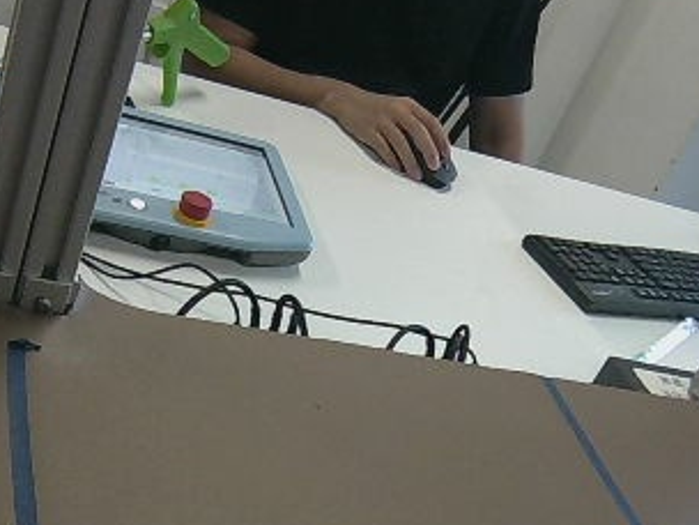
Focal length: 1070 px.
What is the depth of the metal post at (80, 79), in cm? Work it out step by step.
Real size ≈ 6.0 cm
Edges: (5, 59), (125, 91)
Apparent size = √((125 − 5)² + (91 − 59)²) = 124 px
Distance from the camera = focal length × real size ÷ apparent size = 1070 × 6.0 ÷ 124 = 51.8 cm
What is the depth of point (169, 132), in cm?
109.0
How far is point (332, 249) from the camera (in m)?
1.09
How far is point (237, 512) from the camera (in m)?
0.57
